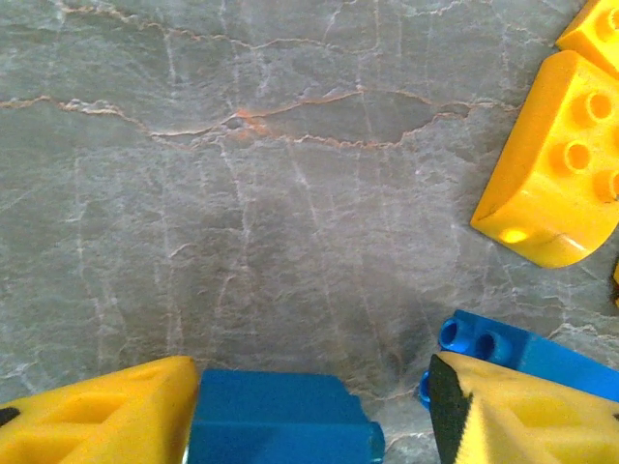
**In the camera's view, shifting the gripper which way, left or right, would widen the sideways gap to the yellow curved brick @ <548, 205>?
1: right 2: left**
2

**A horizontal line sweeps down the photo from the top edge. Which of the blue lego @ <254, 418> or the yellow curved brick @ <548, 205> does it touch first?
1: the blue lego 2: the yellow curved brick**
2

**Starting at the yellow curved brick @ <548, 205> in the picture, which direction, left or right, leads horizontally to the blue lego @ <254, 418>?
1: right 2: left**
2

